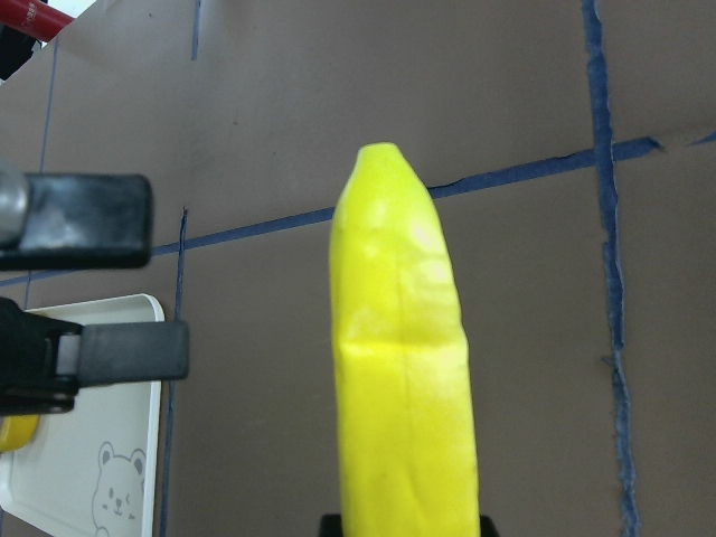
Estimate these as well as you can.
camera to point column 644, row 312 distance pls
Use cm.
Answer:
25.7
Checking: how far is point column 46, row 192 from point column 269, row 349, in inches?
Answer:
12.0
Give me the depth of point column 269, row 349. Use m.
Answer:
0.423
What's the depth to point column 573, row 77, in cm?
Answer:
29.6
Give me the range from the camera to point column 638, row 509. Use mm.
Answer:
247
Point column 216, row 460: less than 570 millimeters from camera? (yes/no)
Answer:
yes
